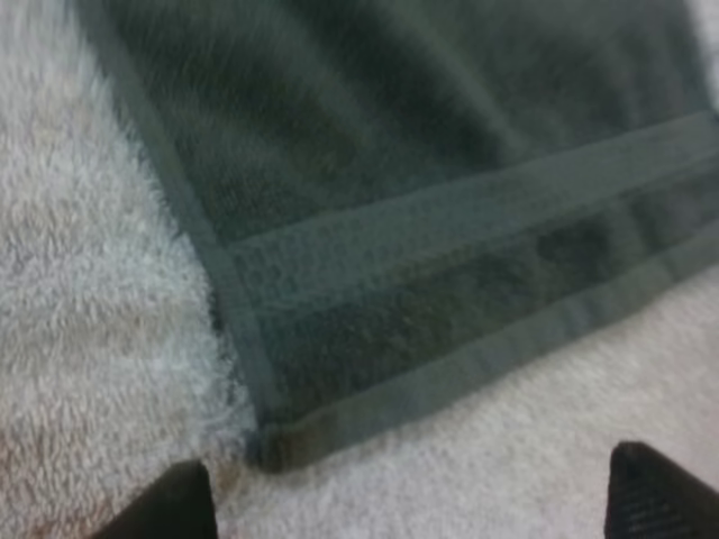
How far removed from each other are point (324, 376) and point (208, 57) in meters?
0.092

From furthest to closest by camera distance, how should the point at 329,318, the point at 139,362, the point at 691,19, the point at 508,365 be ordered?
1. the point at 691,19
2. the point at 508,365
3. the point at 329,318
4. the point at 139,362

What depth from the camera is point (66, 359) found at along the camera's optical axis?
0.515 feet

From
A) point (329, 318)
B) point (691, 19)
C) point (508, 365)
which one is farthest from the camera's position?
point (691, 19)

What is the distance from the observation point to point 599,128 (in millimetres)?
270

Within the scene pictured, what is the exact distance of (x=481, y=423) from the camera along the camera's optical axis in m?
0.219

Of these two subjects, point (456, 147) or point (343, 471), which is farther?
point (456, 147)

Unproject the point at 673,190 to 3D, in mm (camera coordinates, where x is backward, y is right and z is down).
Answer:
(-290, 126, -38)

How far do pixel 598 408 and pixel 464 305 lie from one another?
69mm

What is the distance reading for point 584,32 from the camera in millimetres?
274

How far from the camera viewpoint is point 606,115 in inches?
10.78

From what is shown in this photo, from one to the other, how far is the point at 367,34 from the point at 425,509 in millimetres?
147

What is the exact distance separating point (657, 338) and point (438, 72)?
0.446 feet

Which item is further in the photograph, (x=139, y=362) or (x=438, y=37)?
(x=438, y=37)

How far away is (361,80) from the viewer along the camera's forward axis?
0.696ft

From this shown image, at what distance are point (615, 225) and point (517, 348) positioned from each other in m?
0.073

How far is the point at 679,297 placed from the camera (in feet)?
0.928

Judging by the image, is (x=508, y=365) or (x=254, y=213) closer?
(x=254, y=213)

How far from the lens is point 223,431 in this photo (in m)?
0.173

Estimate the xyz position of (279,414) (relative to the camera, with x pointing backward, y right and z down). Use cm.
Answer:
(-18.1, -2.5, 3.5)

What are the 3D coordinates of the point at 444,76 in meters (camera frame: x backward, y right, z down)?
(-0.231, 0.024, -0.069)

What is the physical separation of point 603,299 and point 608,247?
21 millimetres

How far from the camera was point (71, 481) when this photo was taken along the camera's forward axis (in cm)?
15.4
